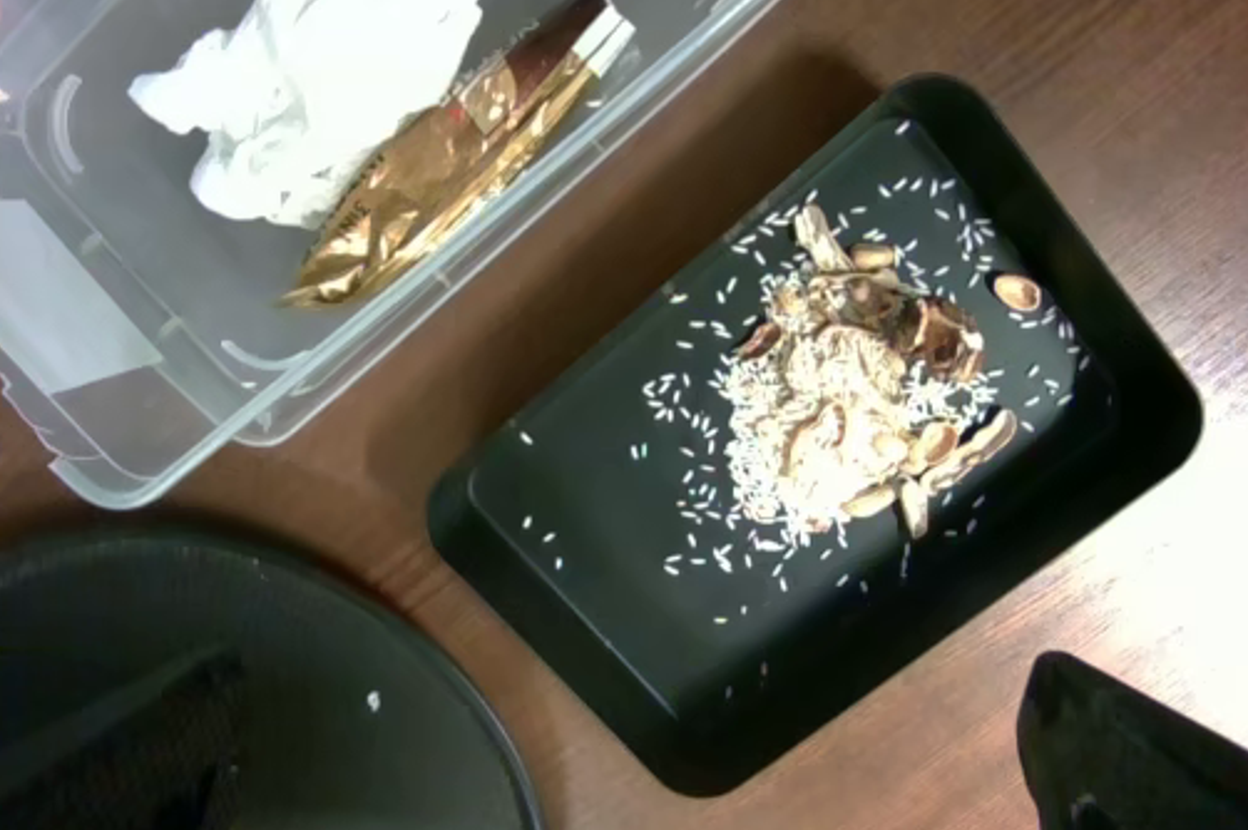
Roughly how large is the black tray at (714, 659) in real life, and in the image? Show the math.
Physical size: about 28.2 cm
Opposite edges: (557, 670), (1083, 237)
Size in the image = sqrt((1083 - 557)^2 + (670 - 237)^2) = 681 px
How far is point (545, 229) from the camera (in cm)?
34.5
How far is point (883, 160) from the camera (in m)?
0.33
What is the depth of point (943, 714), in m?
0.39
